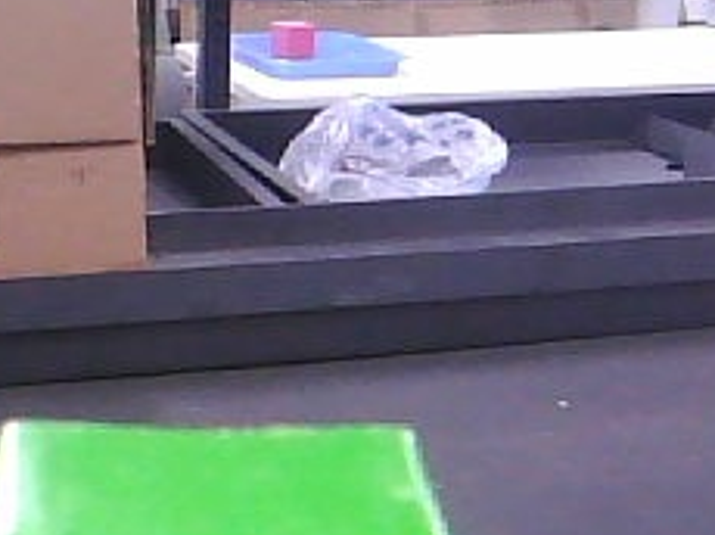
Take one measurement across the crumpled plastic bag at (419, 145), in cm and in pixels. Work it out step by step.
Actual size ≈ 26.4 cm
Edge pixels: (283, 154), (503, 141)
Size in pixels = sqrt((503 - 283)^2 + (154 - 141)^2) = 220 px
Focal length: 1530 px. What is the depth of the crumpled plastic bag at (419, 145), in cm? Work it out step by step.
Distance = focal length * actual size / size in pixels = 1530 * 26.4 / 220 = 183.6 cm
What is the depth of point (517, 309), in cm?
108.7
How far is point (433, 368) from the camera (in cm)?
105.6
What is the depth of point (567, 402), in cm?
99.4
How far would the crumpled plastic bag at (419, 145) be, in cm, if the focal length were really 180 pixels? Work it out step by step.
Distance = focal length * actual size / size in pixels = 180 * 26.4 / 220 = 21.6 cm
